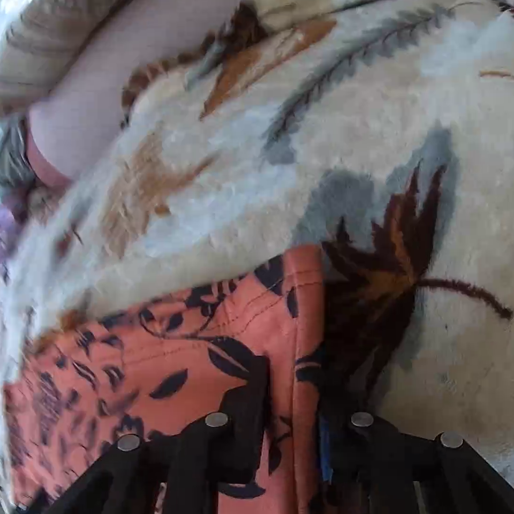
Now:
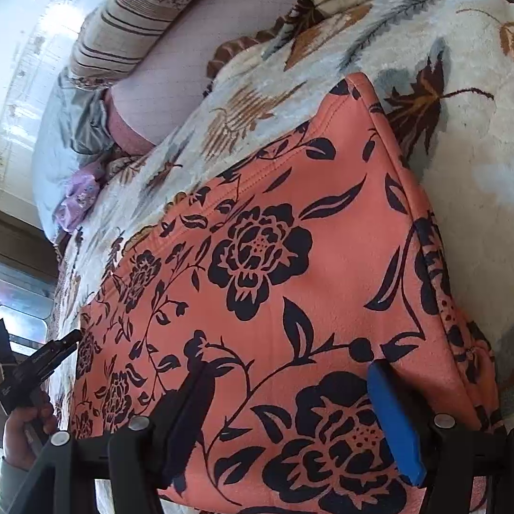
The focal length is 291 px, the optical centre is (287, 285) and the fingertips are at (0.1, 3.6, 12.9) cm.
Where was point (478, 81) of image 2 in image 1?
[496, 270]
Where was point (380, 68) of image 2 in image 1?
[327, 165]
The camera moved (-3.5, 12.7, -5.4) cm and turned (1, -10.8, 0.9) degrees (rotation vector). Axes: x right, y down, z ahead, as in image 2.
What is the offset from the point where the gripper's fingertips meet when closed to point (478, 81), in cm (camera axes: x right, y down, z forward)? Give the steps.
Match in image 1: (496, 270)
Lens distortion: too large to triangulate
Depth ≈ 12.5 cm
Right of the camera ≈ 12.7 cm
Down from the camera ≈ -13.6 cm
Offset = (right, down, depth) - fingertips = (12.7, -13.6, 12.5) - (0.1, 3.6, 12.9) = (12.6, -17.2, -0.4) cm
Would closing now pinch that exact spot? no
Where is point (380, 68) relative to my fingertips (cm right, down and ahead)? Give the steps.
Match in image 1: (327, 165)
Lens distortion: too large to triangulate
Depth ≈ 19.3 cm
Right of the camera ≈ 8.2 cm
Down from the camera ≈ -19.1 cm
Offset = (right, down, depth) - fingertips = (8.2, -19.1, 19.3) - (0.1, 3.6, 12.9) = (8.1, -22.7, 6.4) cm
Would closing now pinch that exact spot? no
